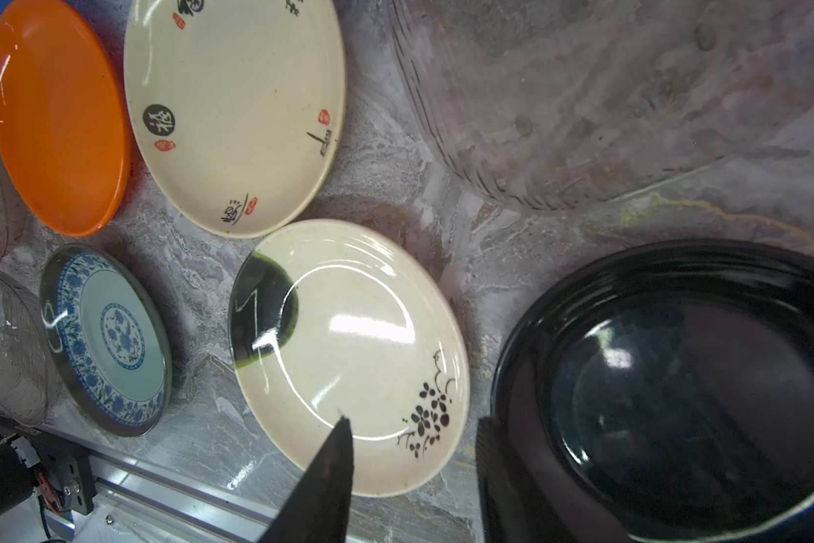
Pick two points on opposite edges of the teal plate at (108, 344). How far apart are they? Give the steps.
Real span ≈ 15.1 cm
Edge pixels: (67, 245), (145, 432)
Span in the image = √((145 − 67)² + (432 − 245)²) = 203 px
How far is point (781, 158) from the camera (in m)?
0.119
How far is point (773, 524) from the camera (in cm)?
13.7
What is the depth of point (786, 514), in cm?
13.5
